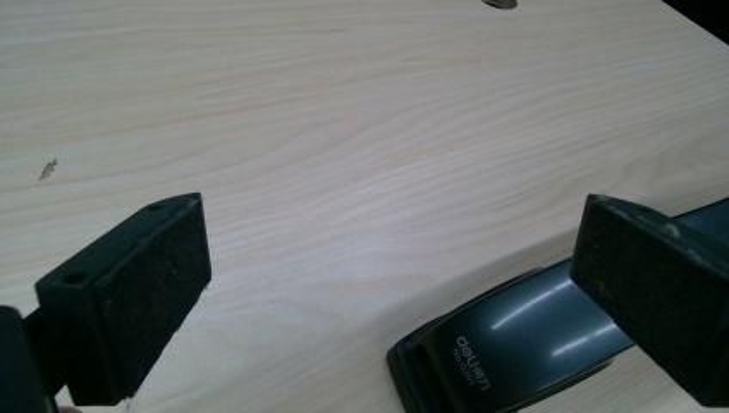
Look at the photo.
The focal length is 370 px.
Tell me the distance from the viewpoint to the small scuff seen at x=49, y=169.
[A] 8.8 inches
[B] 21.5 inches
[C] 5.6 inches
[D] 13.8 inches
A
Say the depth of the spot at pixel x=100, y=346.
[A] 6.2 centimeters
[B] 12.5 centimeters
A
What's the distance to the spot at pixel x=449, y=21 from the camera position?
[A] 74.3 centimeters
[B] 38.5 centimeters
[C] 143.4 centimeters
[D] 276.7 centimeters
B
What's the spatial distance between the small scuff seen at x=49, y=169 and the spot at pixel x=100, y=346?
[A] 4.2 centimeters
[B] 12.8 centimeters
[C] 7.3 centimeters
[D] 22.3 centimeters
D
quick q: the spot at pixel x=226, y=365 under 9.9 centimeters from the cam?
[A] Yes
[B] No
B
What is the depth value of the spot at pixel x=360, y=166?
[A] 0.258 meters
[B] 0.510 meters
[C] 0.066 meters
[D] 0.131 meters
A
